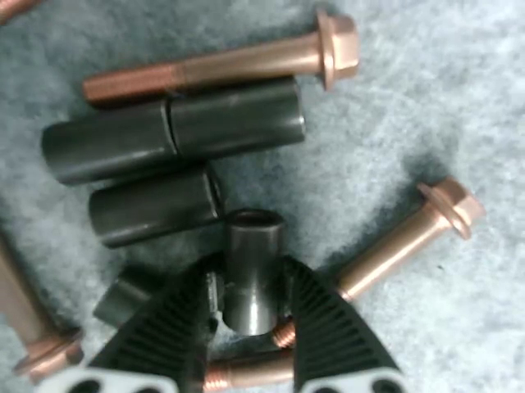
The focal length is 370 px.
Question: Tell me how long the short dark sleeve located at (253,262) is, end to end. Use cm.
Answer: 3.6 centimeters.

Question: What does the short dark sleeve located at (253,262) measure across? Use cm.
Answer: Somewhere near 1.6 centimeters.

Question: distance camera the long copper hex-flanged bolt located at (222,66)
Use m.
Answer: Its depth is about 0.094 meters.

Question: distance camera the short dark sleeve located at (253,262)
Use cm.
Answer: 9.9 centimeters, roughly.

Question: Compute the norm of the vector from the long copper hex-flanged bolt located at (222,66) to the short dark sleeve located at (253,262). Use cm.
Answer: Around 5.1 centimeters.

